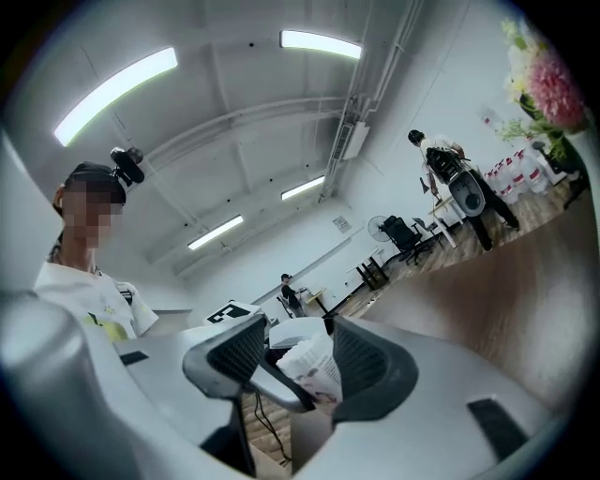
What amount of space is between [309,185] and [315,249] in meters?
1.79

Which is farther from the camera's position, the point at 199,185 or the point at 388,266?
the point at 388,266

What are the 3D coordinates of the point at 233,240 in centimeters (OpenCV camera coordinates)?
(-176.7, -15.8, 359.3)

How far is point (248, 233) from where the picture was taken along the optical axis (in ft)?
11.97

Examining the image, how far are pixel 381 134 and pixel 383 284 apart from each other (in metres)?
3.34

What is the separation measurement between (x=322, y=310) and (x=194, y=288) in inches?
137.93

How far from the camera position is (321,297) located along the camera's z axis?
11.827 ft

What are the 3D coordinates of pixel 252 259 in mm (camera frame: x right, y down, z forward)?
(-1282, 349, 3725)

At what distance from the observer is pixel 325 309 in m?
3.31

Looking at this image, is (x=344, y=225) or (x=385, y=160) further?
(x=344, y=225)

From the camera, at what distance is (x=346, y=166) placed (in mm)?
3688

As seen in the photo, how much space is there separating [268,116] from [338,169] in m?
2.60

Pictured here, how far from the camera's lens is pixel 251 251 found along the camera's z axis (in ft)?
12.40

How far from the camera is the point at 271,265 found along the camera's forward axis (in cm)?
372.4

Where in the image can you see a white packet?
(316,372)

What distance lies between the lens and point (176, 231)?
242.2cm

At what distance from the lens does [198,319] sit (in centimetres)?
307.6

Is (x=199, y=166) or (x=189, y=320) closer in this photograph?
(x=199, y=166)
